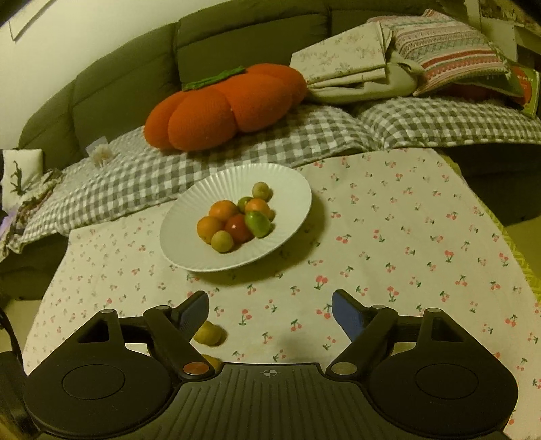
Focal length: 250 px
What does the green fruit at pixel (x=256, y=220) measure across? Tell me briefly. 25 mm
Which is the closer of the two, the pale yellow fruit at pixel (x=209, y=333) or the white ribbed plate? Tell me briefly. The pale yellow fruit.
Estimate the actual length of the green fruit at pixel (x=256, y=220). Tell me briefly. About 35 mm, I think.
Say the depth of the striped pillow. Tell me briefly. It's about 359 mm away.
